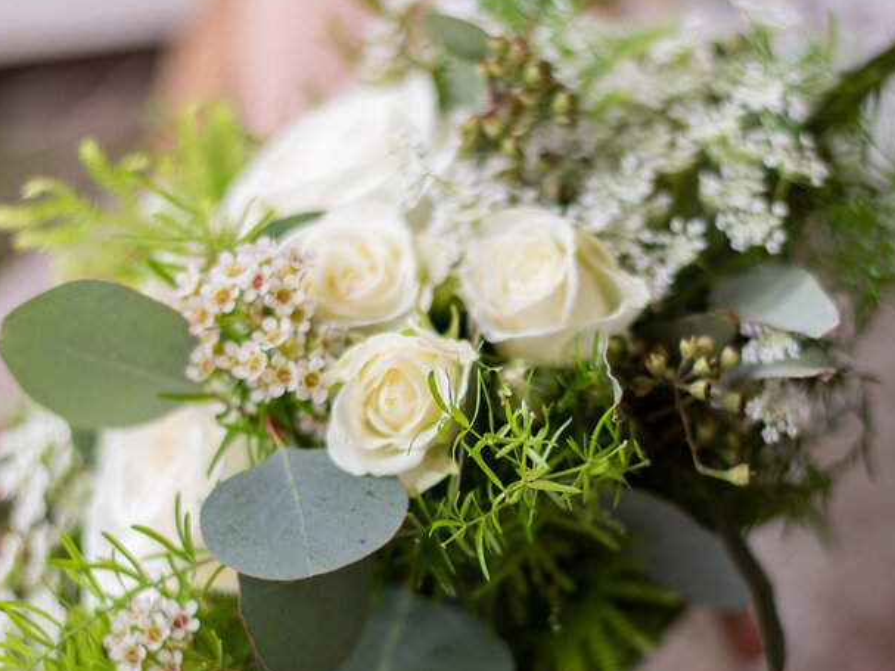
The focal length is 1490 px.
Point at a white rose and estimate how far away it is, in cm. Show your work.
Location: (335, 152)
Opposite edges: (226, 214), (434, 96)
Size in the image = √((434 - 226)² + (214 - 96)²) = 239 px
Real size ≈ 7.5 cm
Depth = focal length × real size / size in the image = 1490 × 7.5 / 239 = 46.8 cm
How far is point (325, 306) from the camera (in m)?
0.425
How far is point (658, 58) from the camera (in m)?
0.488
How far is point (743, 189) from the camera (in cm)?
44.8
